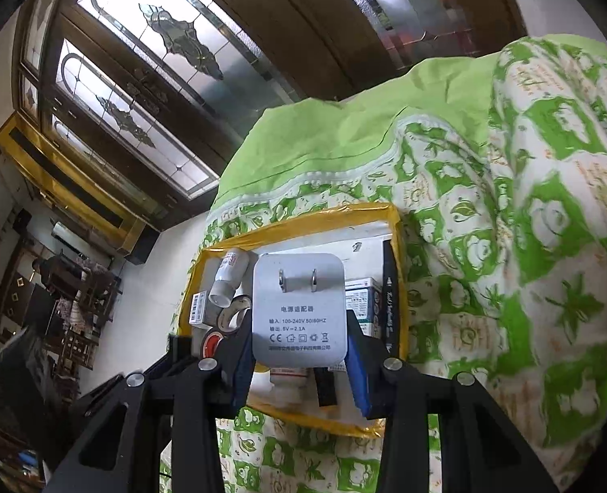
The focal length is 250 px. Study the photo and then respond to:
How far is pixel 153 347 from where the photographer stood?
1.398 metres

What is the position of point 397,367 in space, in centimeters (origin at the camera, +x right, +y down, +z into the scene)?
(3.2, 4.1, 7.3)

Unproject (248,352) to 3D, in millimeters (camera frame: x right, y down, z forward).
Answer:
(-22, 42, 90)

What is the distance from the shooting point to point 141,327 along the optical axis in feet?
5.462

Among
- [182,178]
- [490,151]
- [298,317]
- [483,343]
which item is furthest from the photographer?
[182,178]

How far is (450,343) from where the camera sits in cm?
15.9

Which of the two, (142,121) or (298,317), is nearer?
(298,317)

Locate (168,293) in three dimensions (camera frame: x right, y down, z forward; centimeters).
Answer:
(-99.9, 34.3, 162.0)

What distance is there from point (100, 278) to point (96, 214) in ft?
3.205

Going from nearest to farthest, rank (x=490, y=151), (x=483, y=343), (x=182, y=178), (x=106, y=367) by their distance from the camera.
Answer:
1. (x=483, y=343)
2. (x=490, y=151)
3. (x=182, y=178)
4. (x=106, y=367)

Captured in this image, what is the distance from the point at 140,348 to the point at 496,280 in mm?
2111

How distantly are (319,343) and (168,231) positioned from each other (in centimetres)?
264.1

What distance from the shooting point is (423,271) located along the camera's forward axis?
0.202m

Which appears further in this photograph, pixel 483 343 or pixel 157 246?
pixel 157 246

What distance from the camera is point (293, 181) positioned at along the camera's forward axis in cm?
32.1

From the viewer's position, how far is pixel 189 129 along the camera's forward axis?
120.5cm

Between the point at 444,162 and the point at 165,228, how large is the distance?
275.3 cm

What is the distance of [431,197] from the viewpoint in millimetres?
198

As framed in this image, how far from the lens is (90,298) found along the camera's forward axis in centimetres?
219.2

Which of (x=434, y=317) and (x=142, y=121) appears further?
(x=142, y=121)

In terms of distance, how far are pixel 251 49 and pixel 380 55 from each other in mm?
509

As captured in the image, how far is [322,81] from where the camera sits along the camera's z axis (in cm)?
83.5

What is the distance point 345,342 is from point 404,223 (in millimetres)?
160
